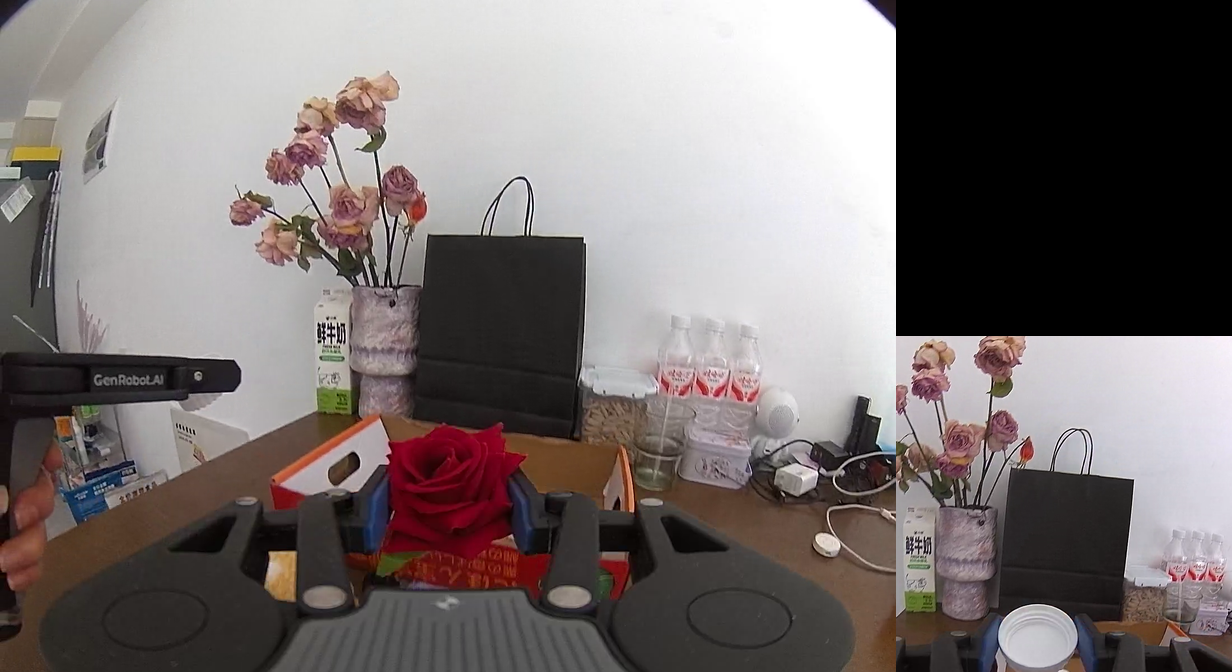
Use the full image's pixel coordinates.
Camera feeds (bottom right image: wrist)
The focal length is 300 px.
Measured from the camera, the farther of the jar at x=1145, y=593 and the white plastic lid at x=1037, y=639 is the jar.
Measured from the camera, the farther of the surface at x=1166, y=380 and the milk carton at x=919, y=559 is the surface at x=1166, y=380.
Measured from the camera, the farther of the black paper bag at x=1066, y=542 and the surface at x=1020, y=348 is the black paper bag at x=1066, y=542.
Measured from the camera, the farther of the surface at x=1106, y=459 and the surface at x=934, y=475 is the surface at x=1106, y=459.
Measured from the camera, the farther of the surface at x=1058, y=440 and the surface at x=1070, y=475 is the surface at x=1058, y=440.
